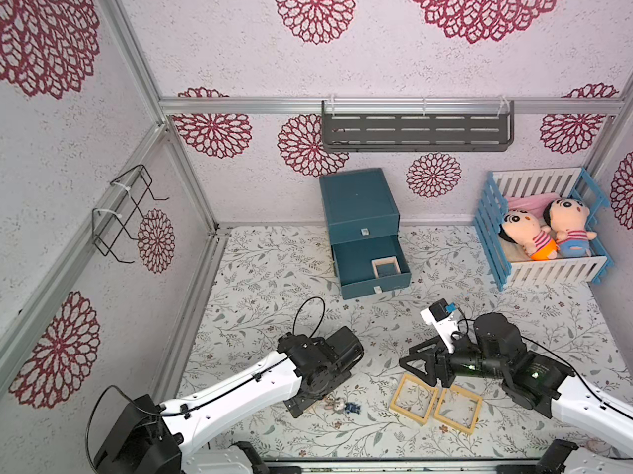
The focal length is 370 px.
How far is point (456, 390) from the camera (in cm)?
88.1
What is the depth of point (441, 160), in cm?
111.6
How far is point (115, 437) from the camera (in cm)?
43.5
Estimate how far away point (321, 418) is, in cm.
84.6
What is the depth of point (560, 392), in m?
0.541
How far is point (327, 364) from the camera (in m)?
0.582
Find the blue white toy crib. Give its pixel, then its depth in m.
(542, 226), 1.089 m
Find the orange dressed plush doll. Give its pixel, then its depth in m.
(537, 242), 1.043 m
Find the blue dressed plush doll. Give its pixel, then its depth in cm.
(566, 217), 104.1 cm
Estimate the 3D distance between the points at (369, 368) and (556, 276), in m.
0.600
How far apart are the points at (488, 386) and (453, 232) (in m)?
0.519
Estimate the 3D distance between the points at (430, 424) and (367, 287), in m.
0.350
